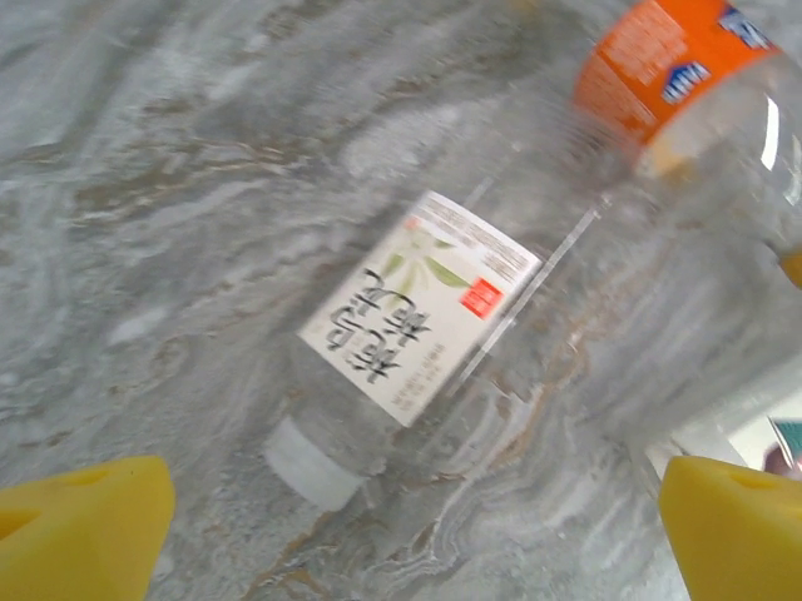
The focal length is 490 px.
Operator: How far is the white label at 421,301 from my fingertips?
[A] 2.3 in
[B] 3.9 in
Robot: B
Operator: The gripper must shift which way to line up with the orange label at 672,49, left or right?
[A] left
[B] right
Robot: B
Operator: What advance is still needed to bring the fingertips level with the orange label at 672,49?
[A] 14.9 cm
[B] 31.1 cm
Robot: A
